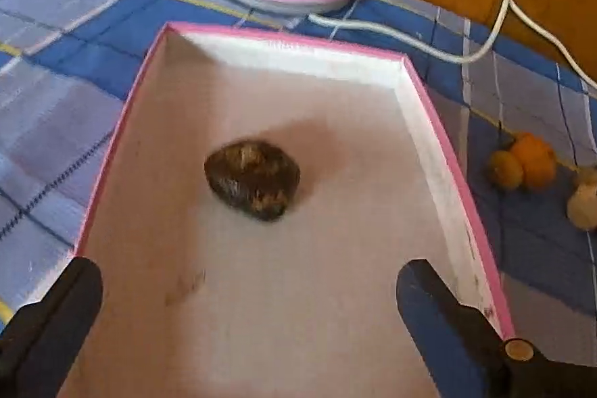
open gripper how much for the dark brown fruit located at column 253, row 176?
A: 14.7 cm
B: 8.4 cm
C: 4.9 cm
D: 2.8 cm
C
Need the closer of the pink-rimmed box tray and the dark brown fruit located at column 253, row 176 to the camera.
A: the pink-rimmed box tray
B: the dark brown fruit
A
